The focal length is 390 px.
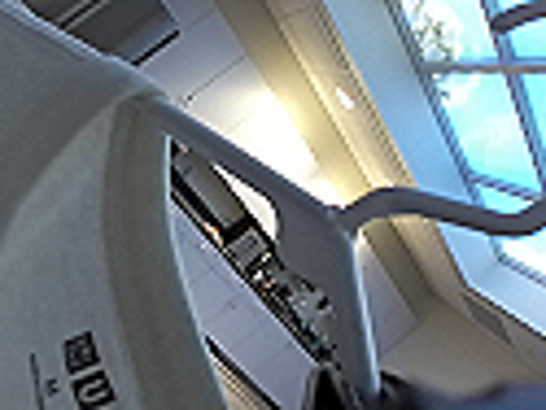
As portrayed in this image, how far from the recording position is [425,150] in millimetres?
3859

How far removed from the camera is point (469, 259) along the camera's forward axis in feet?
13.641

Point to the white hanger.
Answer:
(316, 246)

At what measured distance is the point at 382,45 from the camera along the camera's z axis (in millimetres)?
3531

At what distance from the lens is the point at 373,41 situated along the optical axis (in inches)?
137.79

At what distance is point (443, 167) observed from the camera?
3.952m

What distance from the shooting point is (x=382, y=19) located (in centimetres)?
348.5

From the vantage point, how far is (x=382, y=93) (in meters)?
3.622

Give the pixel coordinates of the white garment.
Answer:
(10, 220)

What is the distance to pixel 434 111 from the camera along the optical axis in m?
3.802
